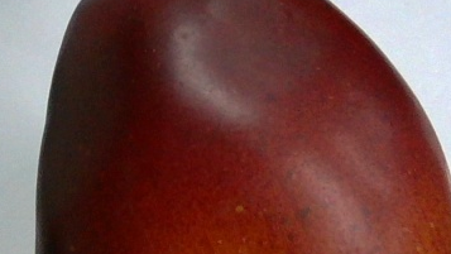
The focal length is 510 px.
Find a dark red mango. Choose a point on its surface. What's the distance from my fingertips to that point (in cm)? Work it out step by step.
Where the fingertips would meet: pixel (229, 236), depth ≈ 10.0 cm
Dark red mango: pixel (250, 249), depth ≈ 6.0 cm
Ahead = object depth − fingertip depth = 6.0 − 10.0 = -4.0 cm
Right of the fingertips ≈ -0.1 cm
Down from the fingertips ≈ -0.8 cm
Total distance = √(ahead² + right² + down²) = √((-4.0)² + (-0.1)² + (-0.8)²) = 4.1 cm
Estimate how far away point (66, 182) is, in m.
0.071
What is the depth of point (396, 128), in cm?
6.8
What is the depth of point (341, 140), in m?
0.065
